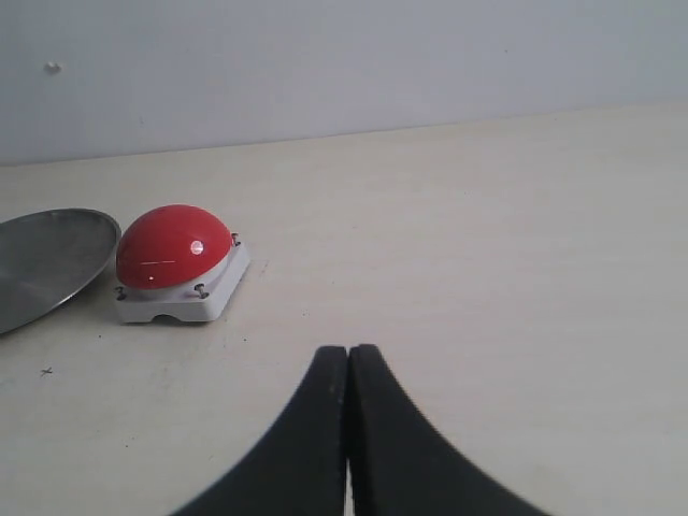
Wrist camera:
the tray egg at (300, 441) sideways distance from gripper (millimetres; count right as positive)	Not visible
distance camera to the red button (millimetres)	404
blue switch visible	No
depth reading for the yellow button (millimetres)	Not visible
